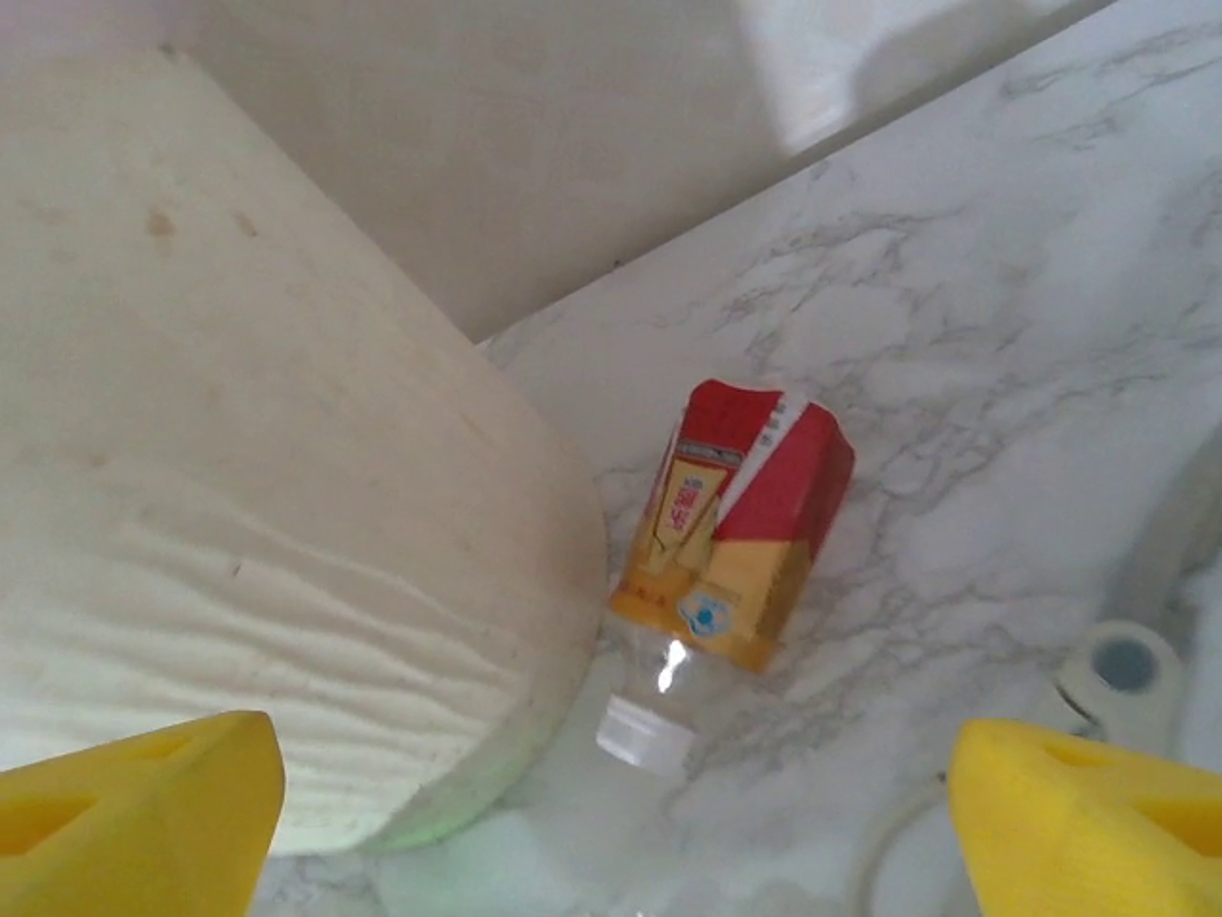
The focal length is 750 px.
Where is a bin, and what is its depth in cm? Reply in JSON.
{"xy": [251, 537], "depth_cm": 17.8}
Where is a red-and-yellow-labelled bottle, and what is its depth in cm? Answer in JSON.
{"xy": [736, 526], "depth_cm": 23.9}
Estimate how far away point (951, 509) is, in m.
0.262
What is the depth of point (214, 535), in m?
0.170
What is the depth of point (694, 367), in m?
0.352
